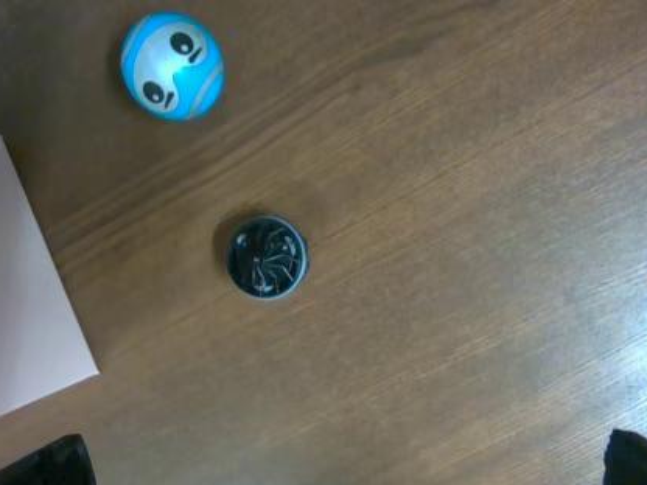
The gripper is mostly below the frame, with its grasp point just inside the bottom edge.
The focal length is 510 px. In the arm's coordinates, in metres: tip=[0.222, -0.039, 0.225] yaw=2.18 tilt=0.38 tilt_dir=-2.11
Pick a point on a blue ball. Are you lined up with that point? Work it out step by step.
Blue ball: at (171, 53)
Spot straight below the gripper: (396, 303)
Error right in the picture ≈ -0.123 m
Error up in the picture ≈ 0.145 m
Picture right, in the arm's axes = (cos(yaw), sin(yaw)) = (cos(2.18), sin(2.18)) = (-0.572, 0.820)
Picture up, in the arm's axes = (-sin(yaw), cos(yaw)) = (-0.820, -0.572)
Move = error right · picture right + error up · picture up = -0.123 · (-0.572, 0.820) + 0.145 · (-0.820, -0.572) = (-0.049, -0.184) m
Goal = tip + move = (0.222, -0.039) + (-0.049, -0.184) = (0.173, -0.223) m
Length of the move = √((-0.049)² + (-0.184)²) = 0.190 m
Lined up (within 0.02 m)? 0.190 ≥ 0.02, so no
